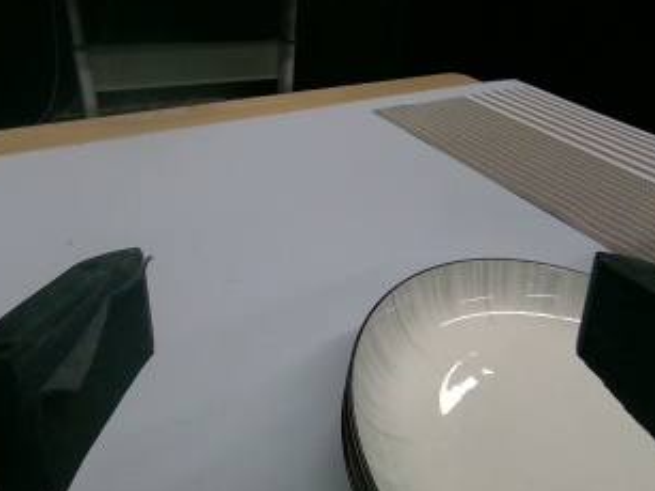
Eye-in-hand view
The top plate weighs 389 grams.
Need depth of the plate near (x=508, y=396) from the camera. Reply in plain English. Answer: Looks like 220 mm.
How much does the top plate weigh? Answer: 389 grams
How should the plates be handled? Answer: Gently, keeping them level
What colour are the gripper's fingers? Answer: Black
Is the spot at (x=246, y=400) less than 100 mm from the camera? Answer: no
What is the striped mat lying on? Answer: The striped mat is lying on the table.
